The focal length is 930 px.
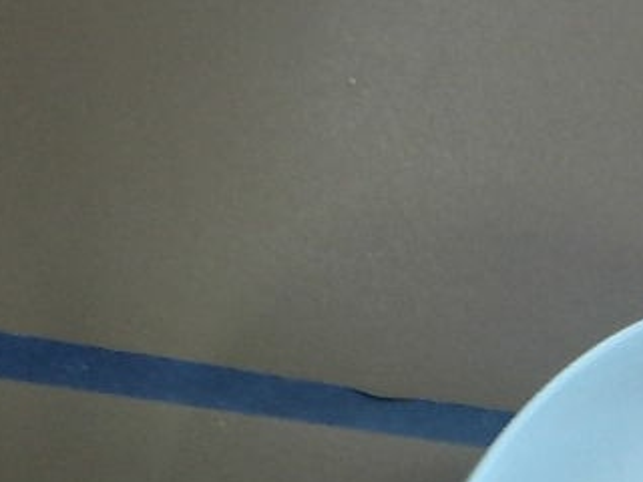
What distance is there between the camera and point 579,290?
232 millimetres

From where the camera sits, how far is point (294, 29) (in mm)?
228

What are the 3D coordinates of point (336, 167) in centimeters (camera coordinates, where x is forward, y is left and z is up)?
(22.1, -0.3, 1.7)

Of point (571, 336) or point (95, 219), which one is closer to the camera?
point (95, 219)

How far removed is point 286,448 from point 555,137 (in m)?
0.107

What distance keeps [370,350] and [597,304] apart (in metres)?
0.062

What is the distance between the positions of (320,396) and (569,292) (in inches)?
2.75

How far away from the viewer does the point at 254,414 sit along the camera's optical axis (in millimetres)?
200

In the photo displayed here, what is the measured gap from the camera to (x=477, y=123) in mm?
236

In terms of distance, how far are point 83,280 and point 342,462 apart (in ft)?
0.224

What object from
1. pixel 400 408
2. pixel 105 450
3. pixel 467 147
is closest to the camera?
pixel 105 450

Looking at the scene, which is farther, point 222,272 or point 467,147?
point 467,147

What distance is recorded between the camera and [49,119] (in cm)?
20.3

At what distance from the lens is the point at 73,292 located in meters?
0.194

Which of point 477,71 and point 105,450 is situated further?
point 477,71

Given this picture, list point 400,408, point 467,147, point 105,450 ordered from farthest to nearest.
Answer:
point 467,147 → point 400,408 → point 105,450

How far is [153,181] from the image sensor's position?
206 millimetres

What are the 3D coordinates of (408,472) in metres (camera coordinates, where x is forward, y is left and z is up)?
(0.209, -0.020, -0.053)

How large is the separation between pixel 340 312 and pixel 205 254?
0.033m

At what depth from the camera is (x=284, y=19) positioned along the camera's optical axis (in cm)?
22.8

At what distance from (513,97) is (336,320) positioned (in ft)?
0.253

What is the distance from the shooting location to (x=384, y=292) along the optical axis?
215 millimetres

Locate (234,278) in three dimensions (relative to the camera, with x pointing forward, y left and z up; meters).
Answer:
(0.205, 0.019, -0.008)
